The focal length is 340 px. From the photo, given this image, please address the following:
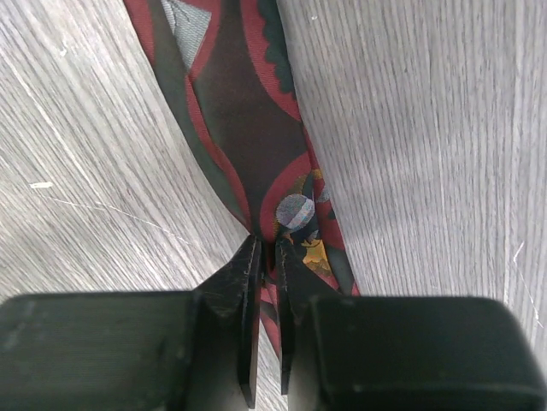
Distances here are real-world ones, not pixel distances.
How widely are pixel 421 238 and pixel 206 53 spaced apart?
0.126 m

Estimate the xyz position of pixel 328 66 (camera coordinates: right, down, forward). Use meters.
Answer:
(0.019, -0.050, 0.119)

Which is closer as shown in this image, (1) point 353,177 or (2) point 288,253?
(2) point 288,253

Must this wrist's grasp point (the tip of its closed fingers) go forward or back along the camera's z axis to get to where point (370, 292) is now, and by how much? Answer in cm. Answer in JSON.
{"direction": "forward", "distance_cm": 2.9}

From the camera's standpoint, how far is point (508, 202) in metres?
0.155

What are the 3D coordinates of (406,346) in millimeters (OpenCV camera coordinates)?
(13, 13, 32)

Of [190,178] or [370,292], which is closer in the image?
[190,178]

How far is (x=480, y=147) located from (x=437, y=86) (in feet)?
0.117

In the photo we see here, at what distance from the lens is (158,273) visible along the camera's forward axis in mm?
162

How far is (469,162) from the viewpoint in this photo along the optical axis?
14.3 cm

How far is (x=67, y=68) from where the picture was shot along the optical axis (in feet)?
0.372

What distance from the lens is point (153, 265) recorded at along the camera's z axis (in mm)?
160

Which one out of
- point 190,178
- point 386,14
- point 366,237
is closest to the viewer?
point 386,14

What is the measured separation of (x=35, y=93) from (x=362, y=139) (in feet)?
0.399

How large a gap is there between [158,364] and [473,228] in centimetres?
16.8

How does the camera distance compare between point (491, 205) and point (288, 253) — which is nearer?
point (288, 253)

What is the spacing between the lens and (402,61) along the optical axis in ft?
0.394

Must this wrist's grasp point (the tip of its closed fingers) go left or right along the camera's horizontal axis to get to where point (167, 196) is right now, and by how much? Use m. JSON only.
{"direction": "left", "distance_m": 0.042}

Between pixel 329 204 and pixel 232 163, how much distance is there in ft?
0.153

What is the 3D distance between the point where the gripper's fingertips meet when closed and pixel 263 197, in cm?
2.3

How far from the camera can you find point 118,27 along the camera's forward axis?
10.8cm

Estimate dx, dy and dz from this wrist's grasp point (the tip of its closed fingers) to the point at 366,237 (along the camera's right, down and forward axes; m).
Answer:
(0.046, -0.002, 0.010)

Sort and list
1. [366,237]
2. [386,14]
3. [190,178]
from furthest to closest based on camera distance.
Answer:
[366,237] → [190,178] → [386,14]

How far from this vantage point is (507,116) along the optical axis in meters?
0.134

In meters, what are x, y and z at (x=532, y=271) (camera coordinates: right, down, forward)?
(0.140, 0.036, 0.180)

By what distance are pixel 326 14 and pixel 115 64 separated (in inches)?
2.90

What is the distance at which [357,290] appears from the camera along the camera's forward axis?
0.175m
